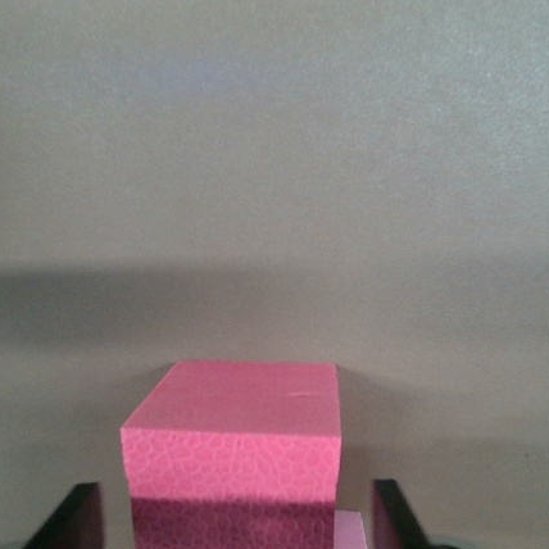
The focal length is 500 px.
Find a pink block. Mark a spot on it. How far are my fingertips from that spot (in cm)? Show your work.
Where the fingertips would meet: at (238, 490), depth ≈ 16.4 cm
Pink block: at (232, 443), depth ≈ 13.2 cm
Forward = object depth - fingertip depth = 13.2 - 16.4 = -3.2 cm
Right of the fingertips ≈ 0.1 cm
Down from the fingertips ≈ -2.4 cm
Total distance = sqrt(forward^2 + right^2 + down^2) = sqrt((-3.2)^2 + 0.1^2 + (-2.4)^2) = 4.0 cm
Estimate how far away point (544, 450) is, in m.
0.189
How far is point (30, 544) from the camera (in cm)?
11.6
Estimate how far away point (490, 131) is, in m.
0.165
